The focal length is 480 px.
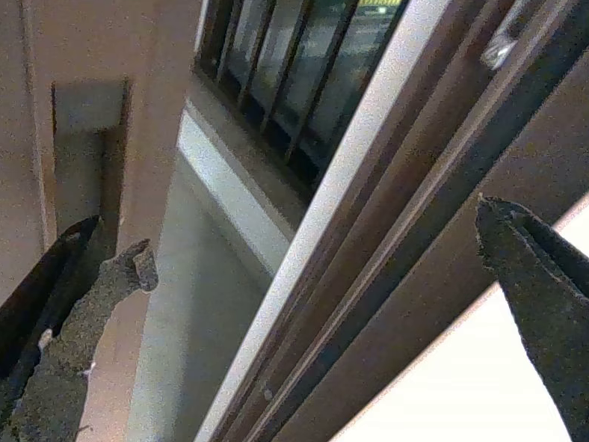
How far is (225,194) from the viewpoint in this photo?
5.132 feet

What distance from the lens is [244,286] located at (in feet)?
4.788

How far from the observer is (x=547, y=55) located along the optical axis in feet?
0.787

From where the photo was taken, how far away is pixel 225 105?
1.548m

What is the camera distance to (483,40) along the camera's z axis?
26.2 centimetres

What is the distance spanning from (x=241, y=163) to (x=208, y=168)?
0.208m

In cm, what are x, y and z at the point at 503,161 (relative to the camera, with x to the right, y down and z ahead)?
(11.4, -3.3, 27.2)

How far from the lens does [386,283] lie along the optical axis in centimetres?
37.1

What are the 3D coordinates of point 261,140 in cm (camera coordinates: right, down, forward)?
(-10.2, -24.5, 148.3)

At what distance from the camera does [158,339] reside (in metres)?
1.254

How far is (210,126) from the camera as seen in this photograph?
1487 millimetres
